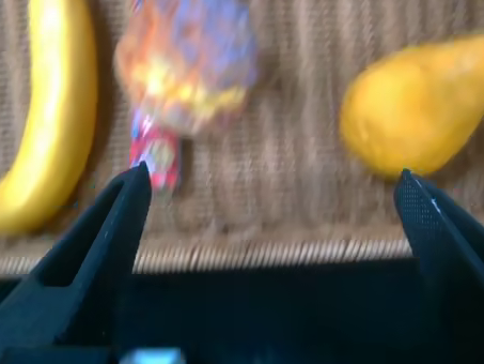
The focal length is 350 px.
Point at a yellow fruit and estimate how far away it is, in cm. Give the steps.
Position in the image: (421, 97)
Edge pixels: (387, 57), (472, 133)
Apparent span = √((472 − 387)² + (133 − 57)²) = 114 px
Physical span ≈ 5.6 cm
Distance = focal length × physical span ÷ apparent span = 350 × 5.6 ÷ 114 = 17.2 cm
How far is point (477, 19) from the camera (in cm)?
22.0
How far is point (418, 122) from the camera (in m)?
0.163
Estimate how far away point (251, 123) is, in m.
0.229
